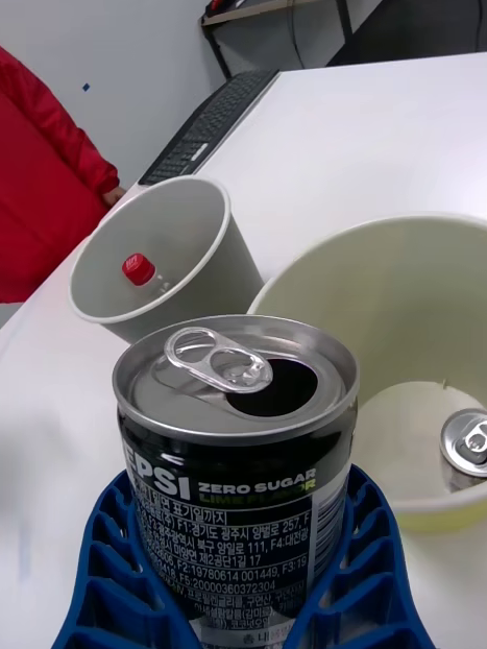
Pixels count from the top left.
| viewer distance to the point at column 245, row 10 | 1.782 m. |
| spatial distance the green bin at column 379, row 296 to the gray bin at column 191, row 222 | 0.265 m. |
| line length the point at column 35, row 334 to the point at column 316, row 271 | 0.729 m. |
| shallower of the gray bin at column 191, row 222 and the green bin at column 379, row 296 | The green bin. |
| estimated depth of the point at column 316, row 271 | 0.335 m. |
| distance from camera to the point at column 254, row 25 | 2.053 m. |
| the point at column 70, row 321 z distance from camera | 0.834 m. |
| real distance the point at column 111, row 322 to the point at column 245, row 10 | 1.956 m. |
